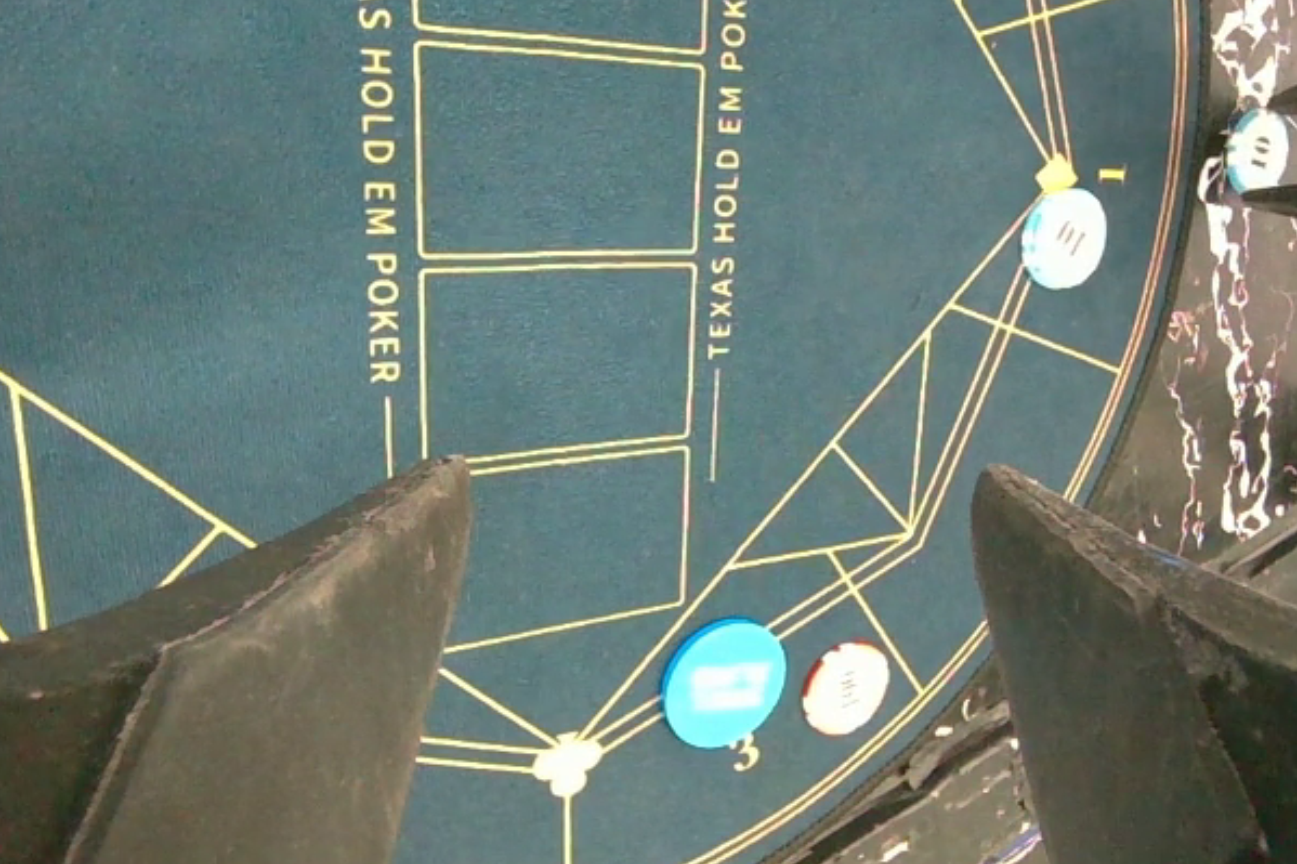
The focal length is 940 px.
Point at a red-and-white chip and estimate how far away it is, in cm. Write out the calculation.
Location: (845, 685)
Endpoints: (829, 735), (860, 643)
Apparent size = sqrt((860 - 829)^2 + (735 - 643)^2) = 97 px
Physical size ≈ 4.0 cm
Distance from the camera = focal length * physical size / apparent size = 940 * 4.0 / 97 = 38.8 cm
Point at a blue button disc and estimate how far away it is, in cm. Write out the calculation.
Location: (724, 674)
Endpoints: (673, 732), (771, 634)
Apparent size = sqrt((771 - 673)^2 + (732 - 634)^2) = 139 px
Physical size ≈ 5.0 cm
Distance from the camera = focal length * physical size / apparent size = 940 * 5.0 / 139 = 33.8 cm
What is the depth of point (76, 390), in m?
0.235
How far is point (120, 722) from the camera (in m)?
0.065
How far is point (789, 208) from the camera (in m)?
0.323
